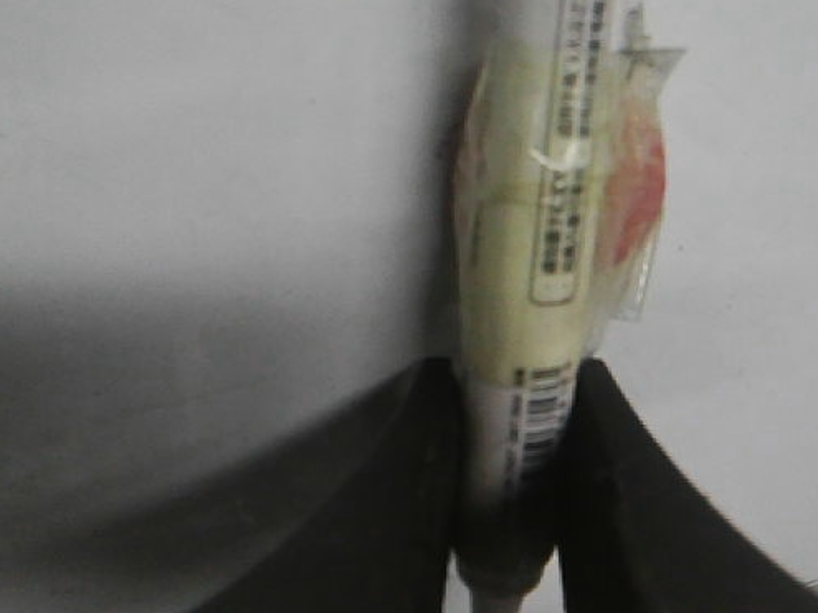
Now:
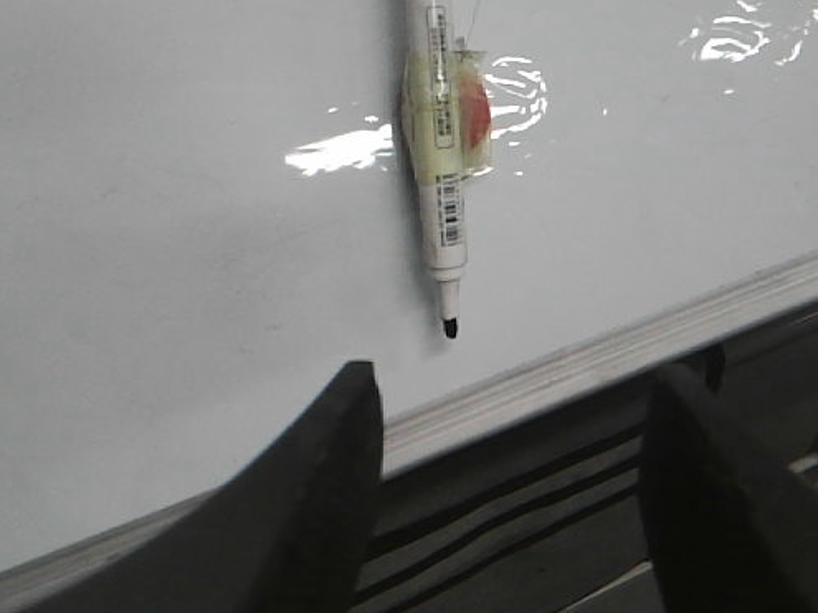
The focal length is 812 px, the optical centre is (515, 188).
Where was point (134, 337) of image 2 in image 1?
out of view
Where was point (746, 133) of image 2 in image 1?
out of view
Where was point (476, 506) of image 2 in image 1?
out of view
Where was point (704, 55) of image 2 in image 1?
out of view
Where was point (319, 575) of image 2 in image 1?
on the gripper
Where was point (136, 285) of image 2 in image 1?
out of view
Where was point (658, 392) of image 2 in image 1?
on the gripper
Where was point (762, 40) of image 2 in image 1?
out of view
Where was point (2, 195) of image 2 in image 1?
out of view
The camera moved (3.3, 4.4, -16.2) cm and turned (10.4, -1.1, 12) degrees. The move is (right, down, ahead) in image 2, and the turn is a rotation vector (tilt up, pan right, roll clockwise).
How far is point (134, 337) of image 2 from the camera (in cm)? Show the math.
Match in image 1: out of view, so can't triangulate
Estimated depth ≈ 25.4 cm
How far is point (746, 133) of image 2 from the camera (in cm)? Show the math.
Match in image 1: out of view, so can't triangulate
Estimated depth ≈ 31.7 cm
